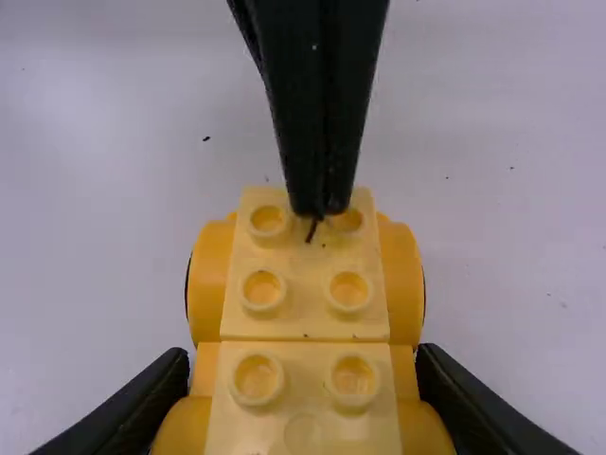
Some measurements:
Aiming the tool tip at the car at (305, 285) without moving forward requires 0 mm to the left and 32 mm up.
